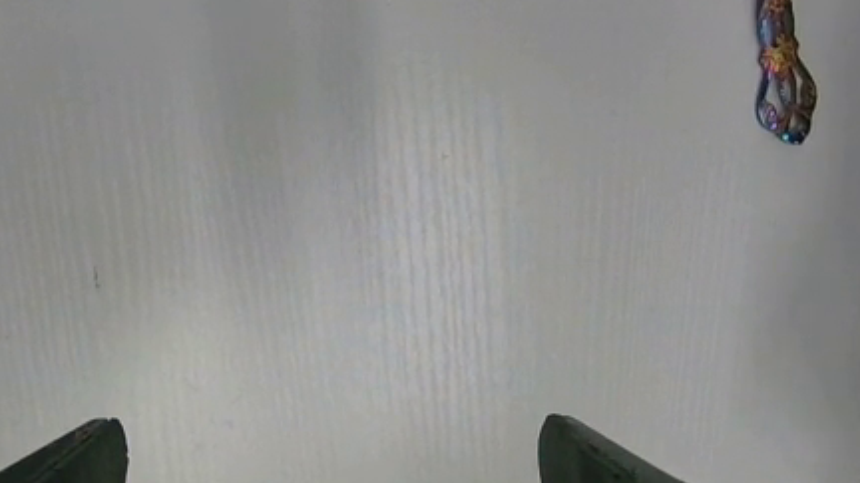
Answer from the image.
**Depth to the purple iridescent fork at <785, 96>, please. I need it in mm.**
Relative to the camera, the purple iridescent fork at <785, 96> sits at a depth of 285 mm.

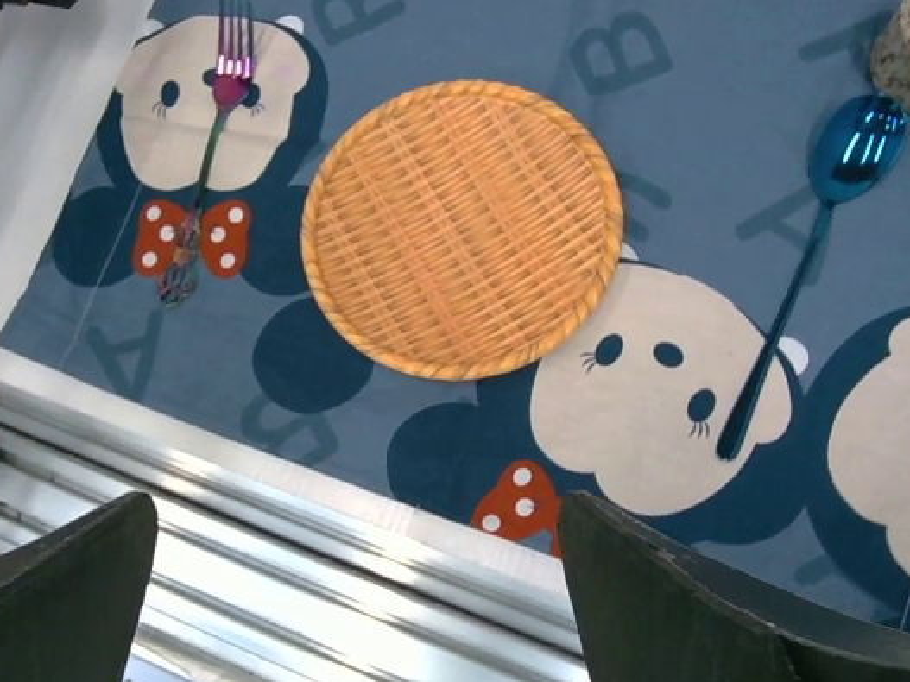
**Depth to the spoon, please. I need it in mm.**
Relative to the camera, the spoon sits at a depth of 347 mm.

